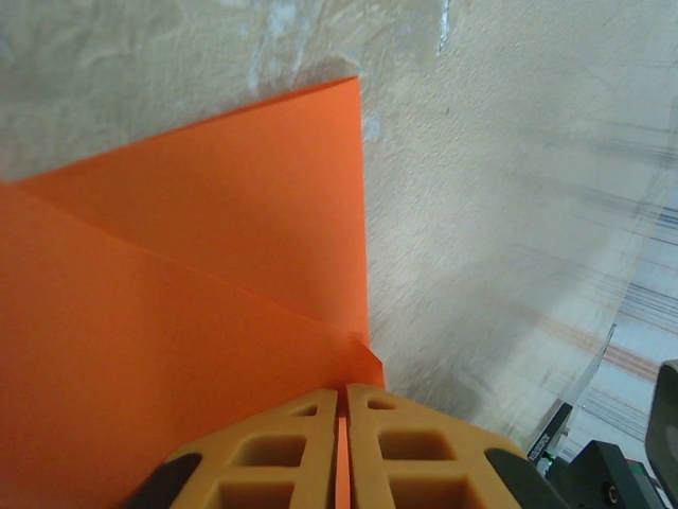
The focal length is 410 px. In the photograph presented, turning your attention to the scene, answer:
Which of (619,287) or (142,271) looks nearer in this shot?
(142,271)

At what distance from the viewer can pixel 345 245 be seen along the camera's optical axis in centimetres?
7.6

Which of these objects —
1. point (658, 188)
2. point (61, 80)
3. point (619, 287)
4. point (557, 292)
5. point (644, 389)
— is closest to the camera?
point (61, 80)

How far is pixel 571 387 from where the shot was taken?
1.577 ft

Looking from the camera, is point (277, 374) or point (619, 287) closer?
point (277, 374)

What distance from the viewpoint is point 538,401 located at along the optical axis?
33.4 cm

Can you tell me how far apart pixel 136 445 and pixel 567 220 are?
195 millimetres

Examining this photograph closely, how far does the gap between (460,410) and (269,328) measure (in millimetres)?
136

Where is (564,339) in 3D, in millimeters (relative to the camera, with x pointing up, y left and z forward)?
(-66, -173, 309)

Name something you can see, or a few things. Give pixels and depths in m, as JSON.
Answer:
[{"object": "paper", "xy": [202, 266], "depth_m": 0.057}]

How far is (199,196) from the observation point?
0.173 feet

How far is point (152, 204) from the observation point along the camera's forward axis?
4.9 cm

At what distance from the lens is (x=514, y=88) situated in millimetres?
105

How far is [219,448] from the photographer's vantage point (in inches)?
2.57

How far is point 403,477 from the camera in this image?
58mm

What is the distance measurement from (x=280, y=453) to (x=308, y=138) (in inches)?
2.09

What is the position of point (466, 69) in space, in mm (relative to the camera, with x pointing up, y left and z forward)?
(38, -28, 86)

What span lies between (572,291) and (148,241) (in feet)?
0.91
